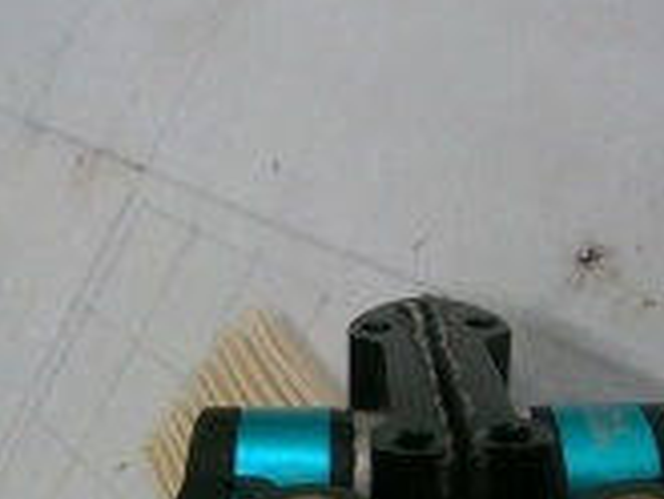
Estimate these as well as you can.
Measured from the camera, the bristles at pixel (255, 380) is 132 mm away.
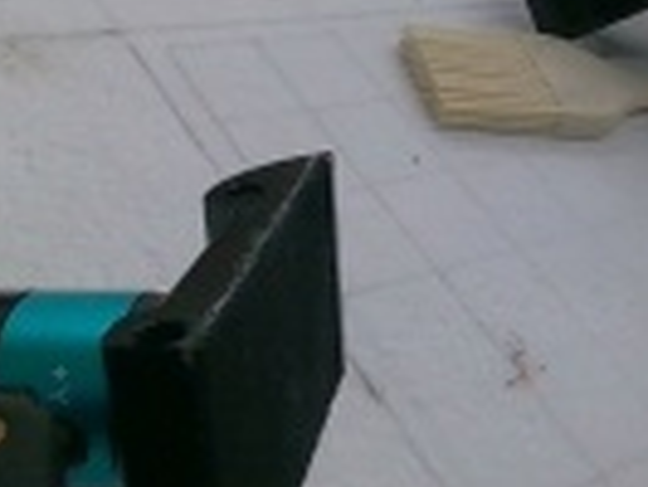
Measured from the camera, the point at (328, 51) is 234 mm away.
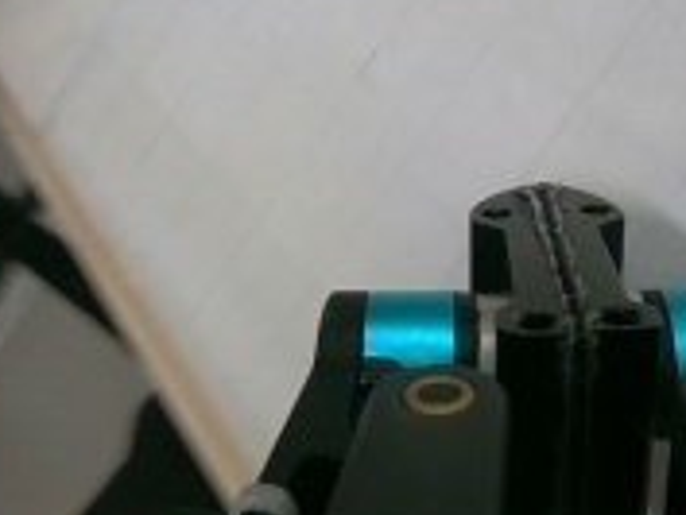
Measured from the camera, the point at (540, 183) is 114 mm away.
